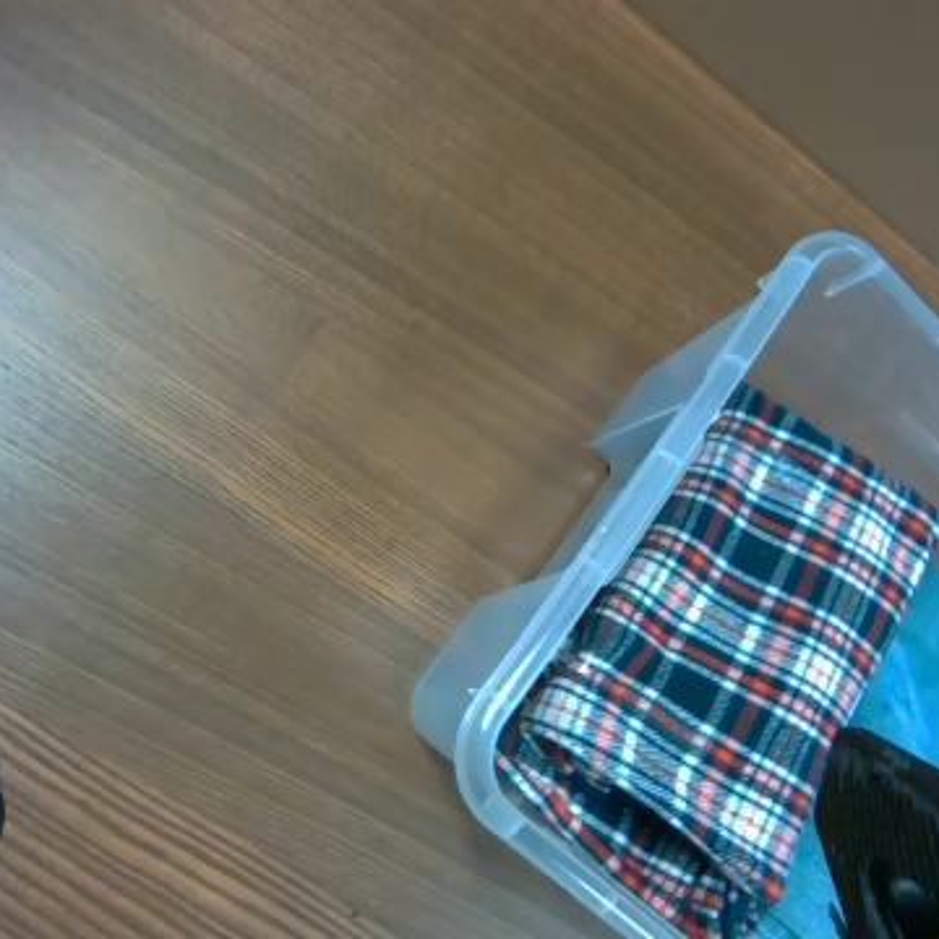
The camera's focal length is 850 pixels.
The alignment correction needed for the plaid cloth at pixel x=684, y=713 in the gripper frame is 0.11 m right and 0.18 m down.
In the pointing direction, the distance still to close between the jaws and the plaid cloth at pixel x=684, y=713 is 0.21 m.
